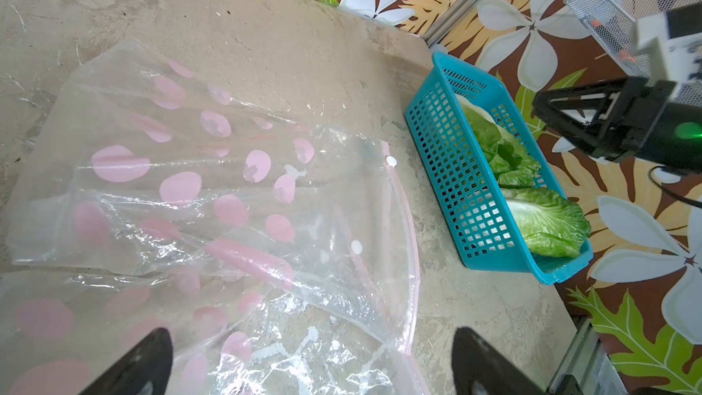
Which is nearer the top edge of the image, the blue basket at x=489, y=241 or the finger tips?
the blue basket at x=489, y=241
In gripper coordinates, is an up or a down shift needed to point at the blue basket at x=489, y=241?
down
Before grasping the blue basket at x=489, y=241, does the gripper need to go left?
nope
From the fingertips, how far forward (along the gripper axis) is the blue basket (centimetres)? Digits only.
26.2
